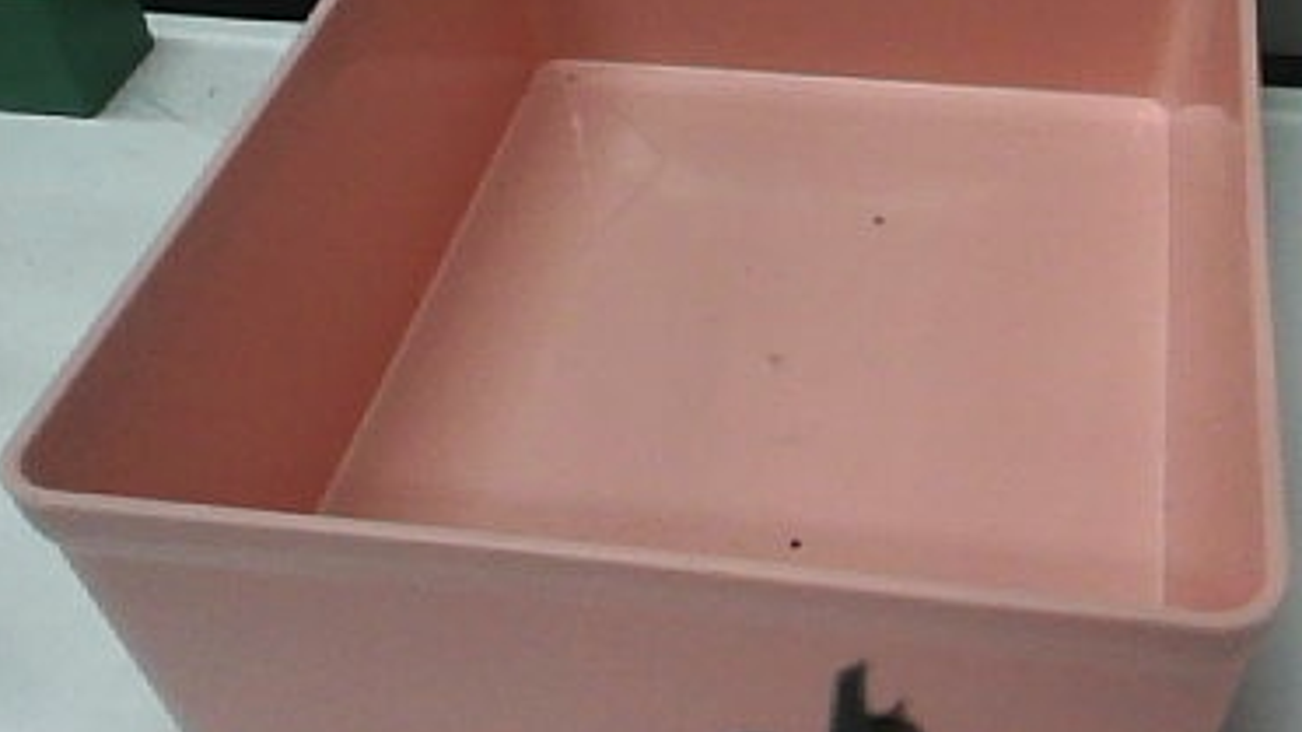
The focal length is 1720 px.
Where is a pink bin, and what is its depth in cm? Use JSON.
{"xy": [712, 292], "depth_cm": 51.1}
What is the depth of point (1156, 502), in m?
0.447
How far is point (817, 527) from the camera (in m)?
0.442
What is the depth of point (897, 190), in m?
0.545
